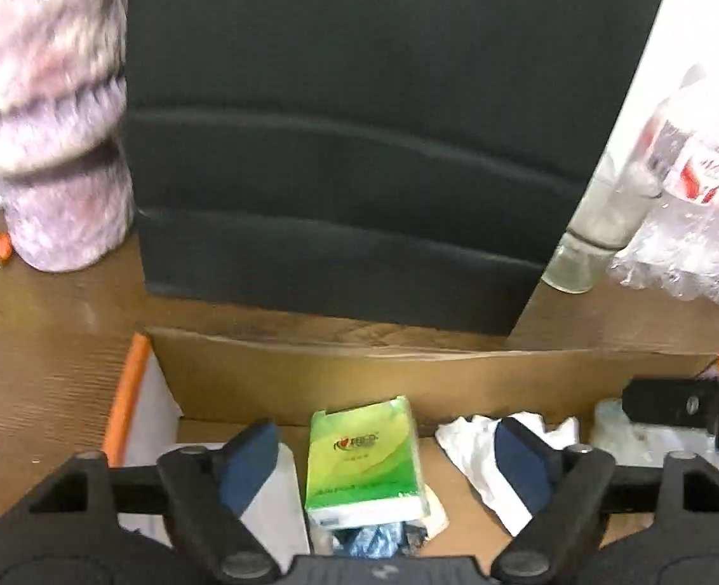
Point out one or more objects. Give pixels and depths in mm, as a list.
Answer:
- green tissue pack (361, 462): 194 mm
- cardboard box (390, 376): 217 mm
- mottled purple vase (40, 100): 202 mm

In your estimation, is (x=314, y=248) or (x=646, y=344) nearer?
(x=314, y=248)

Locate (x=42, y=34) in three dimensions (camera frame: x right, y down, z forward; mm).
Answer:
(-166, -134, 178)

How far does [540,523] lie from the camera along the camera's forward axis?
2.65 inches

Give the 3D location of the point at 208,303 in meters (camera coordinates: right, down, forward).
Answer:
(-0.099, 0.007, 0.301)

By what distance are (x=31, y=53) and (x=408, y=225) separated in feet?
0.766

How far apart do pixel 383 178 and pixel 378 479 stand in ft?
0.490

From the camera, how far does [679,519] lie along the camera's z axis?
5.8cm

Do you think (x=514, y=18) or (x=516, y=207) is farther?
(x=516, y=207)

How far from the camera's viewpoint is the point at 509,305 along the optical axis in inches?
11.70

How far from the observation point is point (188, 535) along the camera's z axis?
0.067 metres

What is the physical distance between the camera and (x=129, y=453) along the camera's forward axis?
159mm

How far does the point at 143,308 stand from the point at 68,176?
100mm

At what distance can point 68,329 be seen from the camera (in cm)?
26.6

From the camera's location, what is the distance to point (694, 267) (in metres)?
0.377

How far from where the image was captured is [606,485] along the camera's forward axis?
0.080 m

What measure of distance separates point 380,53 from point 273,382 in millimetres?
160

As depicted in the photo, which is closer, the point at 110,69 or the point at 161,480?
the point at 161,480
